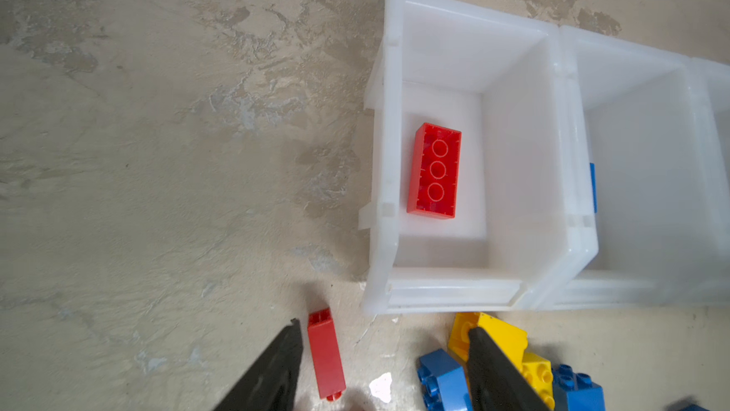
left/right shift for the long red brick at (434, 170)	Right 3.9 cm.
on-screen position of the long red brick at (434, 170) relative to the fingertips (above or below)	Above.
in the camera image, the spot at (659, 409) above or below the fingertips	Below.
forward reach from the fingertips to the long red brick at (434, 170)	13.5 cm.
